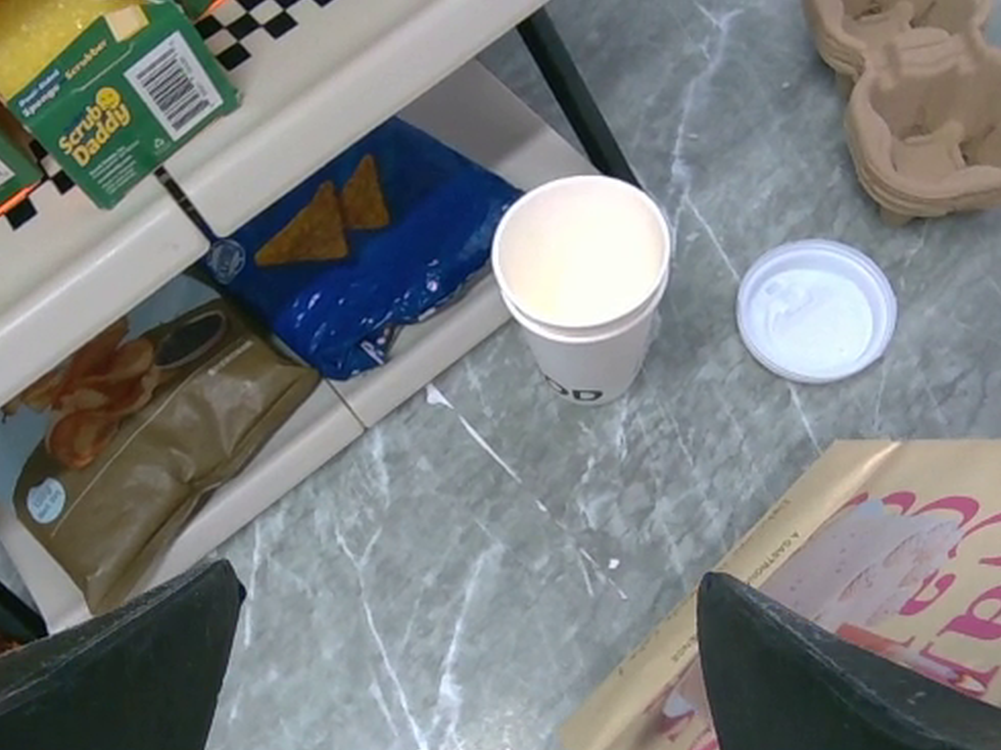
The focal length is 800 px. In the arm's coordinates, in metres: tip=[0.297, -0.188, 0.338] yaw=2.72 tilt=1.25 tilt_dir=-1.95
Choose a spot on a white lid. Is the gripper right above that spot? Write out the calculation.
White lid: at (818, 307)
Spot straight below the gripper: (570, 729)
Gap right in the picture ≈ 0.160 m
Gap up in the picture ≈ 0.248 m
Picture right, in the arm's axes = (cos(yaw), sin(yaw)) = (cos(2.72), sin(2.72)) = (-0.912, 0.409)
Picture up, in the arm's axes = (-sin(yaw), cos(yaw)) = (-0.409, -0.912)
Move = gap right * picture right + gap up * picture up = 0.160 * (-0.912, 0.409) + 0.248 * (-0.409, -0.912) = (-0.247, -0.161) m
Target = tip + move = (0.297, -0.188) + (-0.247, -0.161) = (0.050, -0.349) m
Length of the move = sqrt((-0.247)^2 + (-0.161)^2) = 0.295 m
Lined up (within 0.02 m)? 0.295 >= 0.02, so no
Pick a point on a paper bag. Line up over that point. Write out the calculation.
Paper bag: at (981, 563)
Spot straight below the gripper: (570, 729)
Gap right in the picture ≈ 0.138 m
Gap up in the picture ≈ 0.030 m
Picture right, in the arm's axes = (cos(yaw), sin(yaw)) = (cos(2.72), sin(2.72)) = (-0.912, 0.409)
Picture up, in the arm's axes = (-sin(yaw), cos(yaw)) = (-0.409, -0.912)
Move = gap right * picture right + gap up * picture up = 0.138 * (-0.912, 0.409) + 0.030 * (-0.409, -0.912) = (-0.138, 0.029) m
Target = tip + move = (0.297, -0.188) + (-0.138, 0.029) = (0.159, -0.159) m
Length of the move = sqrt((-0.138)^2 + 0.029^2) = 0.141 m
Already lined up (within 0.02 m)? 0.141 >= 0.02, so no
